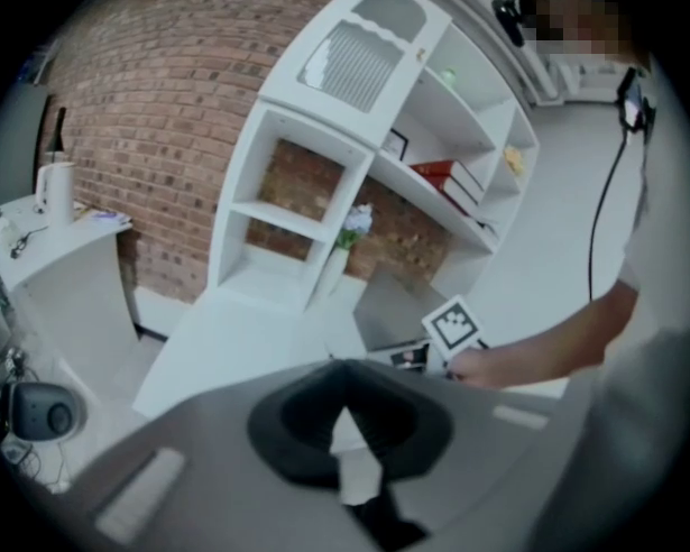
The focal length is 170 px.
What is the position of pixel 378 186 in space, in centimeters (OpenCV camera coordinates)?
(14.8, -39.3, 68.5)

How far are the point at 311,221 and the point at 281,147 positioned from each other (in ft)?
1.084

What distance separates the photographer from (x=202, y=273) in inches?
26.57

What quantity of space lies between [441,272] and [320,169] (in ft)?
2.657

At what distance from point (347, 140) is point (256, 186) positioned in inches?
13.41

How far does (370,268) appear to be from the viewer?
2.858 ft

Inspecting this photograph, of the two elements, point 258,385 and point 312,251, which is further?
point 312,251

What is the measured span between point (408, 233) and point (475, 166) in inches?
16.97

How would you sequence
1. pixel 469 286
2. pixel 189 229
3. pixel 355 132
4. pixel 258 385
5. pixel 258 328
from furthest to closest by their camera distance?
pixel 469 286, pixel 189 229, pixel 258 328, pixel 355 132, pixel 258 385

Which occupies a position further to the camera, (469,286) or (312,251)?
(469,286)

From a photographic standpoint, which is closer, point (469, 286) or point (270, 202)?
point (270, 202)

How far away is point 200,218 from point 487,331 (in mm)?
1602

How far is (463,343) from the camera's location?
7.45 inches

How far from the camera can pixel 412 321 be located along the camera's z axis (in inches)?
14.37

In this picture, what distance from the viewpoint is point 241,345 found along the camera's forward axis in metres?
0.328

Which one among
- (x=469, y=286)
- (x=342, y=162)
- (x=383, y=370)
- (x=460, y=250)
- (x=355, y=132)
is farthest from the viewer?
(x=460, y=250)

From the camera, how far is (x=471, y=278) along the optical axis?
711mm

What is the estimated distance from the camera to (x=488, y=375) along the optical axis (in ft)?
0.572

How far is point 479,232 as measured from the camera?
0.544m

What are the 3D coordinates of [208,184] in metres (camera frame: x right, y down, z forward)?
(-0.553, -0.374, 0.522)

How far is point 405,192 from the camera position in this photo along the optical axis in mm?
583

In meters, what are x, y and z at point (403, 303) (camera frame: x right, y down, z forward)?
(0.145, 0.068, 0.404)

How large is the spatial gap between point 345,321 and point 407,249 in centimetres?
53.1
